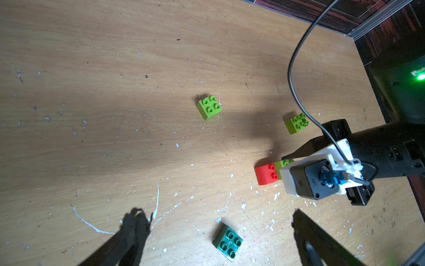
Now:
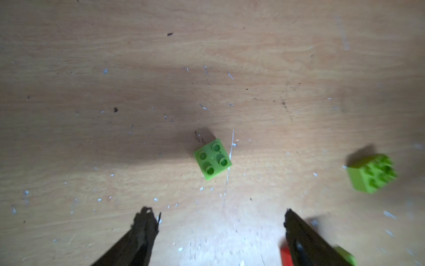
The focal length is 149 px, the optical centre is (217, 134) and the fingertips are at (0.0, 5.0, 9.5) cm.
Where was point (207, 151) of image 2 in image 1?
[208, 100]
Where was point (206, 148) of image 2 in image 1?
[207, 99]
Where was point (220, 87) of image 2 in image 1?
[209, 72]
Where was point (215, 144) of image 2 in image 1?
[211, 97]
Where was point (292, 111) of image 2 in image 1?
[251, 89]
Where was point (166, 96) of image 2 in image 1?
[178, 73]
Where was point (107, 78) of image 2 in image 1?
[140, 58]
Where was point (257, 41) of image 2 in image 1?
[228, 50]
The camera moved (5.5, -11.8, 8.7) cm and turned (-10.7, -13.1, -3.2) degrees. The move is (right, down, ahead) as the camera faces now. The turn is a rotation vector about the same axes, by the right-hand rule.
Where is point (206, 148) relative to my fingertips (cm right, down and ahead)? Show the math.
Match in image 1: (207, 99)
Lens distortion: small
Corrected for the turn = (207, 99) rotated by (10.7, 13.1, 3.2) degrees = (245, 68)
Parallax in y = 68 - 148 = -80 px
Pixels from centre = 68 - 134 = -66 px
Depth = (focal length · move down - pixels from centre · move ahead) / parallax = (149 · (-11.8) - (-66) · 8.7) / (-80) = (-1758.2 - (-574.2)) / (-80) = -1184 / (-80) = 14.8 cm
Right of the camera = (x - centre x) · depth / focal length = (206 - 217) · 14.8 / 149 = -1.1 cm
Down from the camera = (y - centre y) · depth / focal length = (148 - 134) · 14.8 / 149 = 1.4 cm
Offset = (right, down, depth) - fingertips = (-1.1, 1.4, 14.8) - (0.0, 5.0, 9.5) = (-1.1, -3.6, 5.3) cm
Between the fingers? no
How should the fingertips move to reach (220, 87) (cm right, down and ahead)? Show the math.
Match in image 1: (209, 72)
Lens distortion: small, but non-square pixels can throw off triangulation
Estimated depth ≈ 18.3 cm
Right of the camera ≈ 0.3 cm
Down from the camera ≈ -5.4 cm
Offset = (right, down, depth) - fingertips = (0.3, -5.4, 18.3) - (0.0, 5.0, 9.5) = (0.3, -10.4, 8.8) cm
Between the fingers? no
